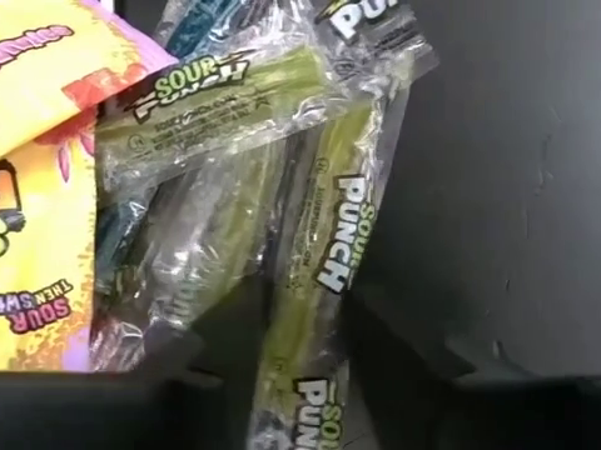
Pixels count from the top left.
estimated 3D distance, pixel [56, 391] to pixel [487, 283]	11.0 centimetres
straight-line distance pixel [465, 329] to pixel [195, 220]	7.9 centimetres
which nearer pixel [487, 283] vs pixel [56, 391]	Pixel [56, 391]
sensor-to-pixel [465, 329] distance	11.5 centimetres
distance to pixel [195, 220] minus distance to pixel [202, 364]	3.5 centimetres
